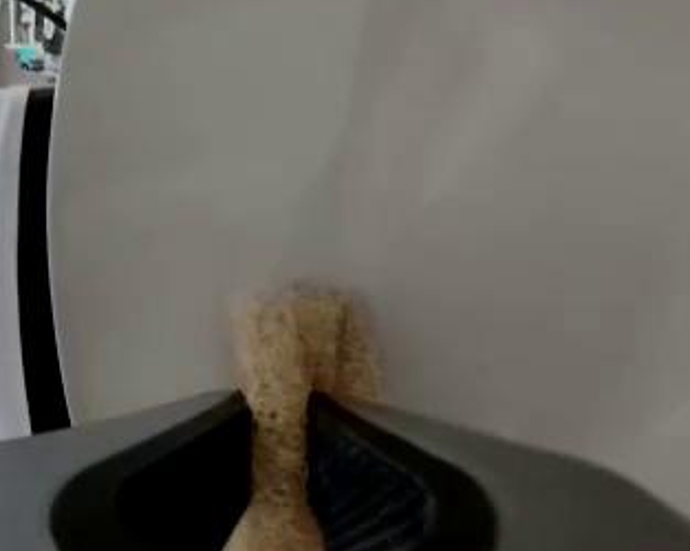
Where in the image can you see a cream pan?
(569,104)

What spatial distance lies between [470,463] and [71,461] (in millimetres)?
80

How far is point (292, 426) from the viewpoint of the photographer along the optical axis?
105mm

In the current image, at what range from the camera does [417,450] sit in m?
0.074

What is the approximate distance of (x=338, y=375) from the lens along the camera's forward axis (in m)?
0.118

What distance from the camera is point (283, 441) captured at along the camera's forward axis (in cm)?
10.4

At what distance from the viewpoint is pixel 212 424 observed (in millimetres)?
86

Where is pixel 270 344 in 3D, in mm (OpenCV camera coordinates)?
(-24, 23, 108)

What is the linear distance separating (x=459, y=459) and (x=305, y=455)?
2.15 inches

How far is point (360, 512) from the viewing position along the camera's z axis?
0.270 feet

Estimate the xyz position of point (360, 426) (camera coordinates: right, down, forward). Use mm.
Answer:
(5, 41, 89)

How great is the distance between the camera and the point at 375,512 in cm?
7.6

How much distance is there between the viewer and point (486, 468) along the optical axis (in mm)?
65

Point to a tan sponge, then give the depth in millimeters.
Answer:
(287,391), 106 millimeters
